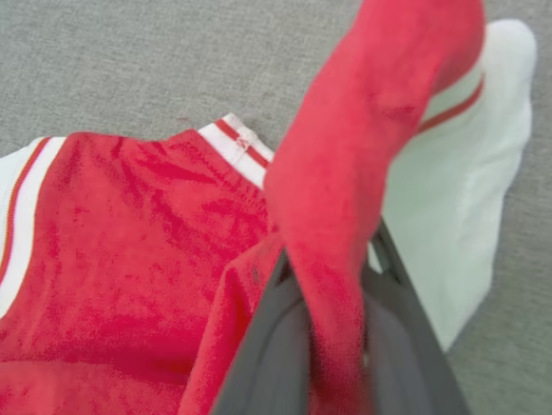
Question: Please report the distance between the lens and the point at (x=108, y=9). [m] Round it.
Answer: approx. 0.23 meters

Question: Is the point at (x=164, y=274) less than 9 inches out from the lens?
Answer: yes

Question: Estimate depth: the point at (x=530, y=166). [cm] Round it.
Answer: approx. 16 centimeters

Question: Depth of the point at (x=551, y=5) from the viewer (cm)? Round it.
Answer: approx. 18 centimeters

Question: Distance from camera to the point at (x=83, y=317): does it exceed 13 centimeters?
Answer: yes

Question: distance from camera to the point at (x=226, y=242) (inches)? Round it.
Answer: approx. 7 inches

